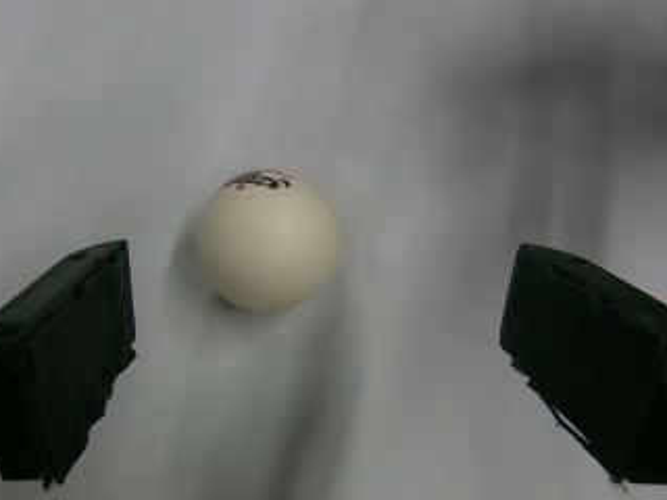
camera-to-ping-pong ball located at <269, 223> distance: 111 mm
width (the ping-pong ball located at <269, 223>): 38 mm
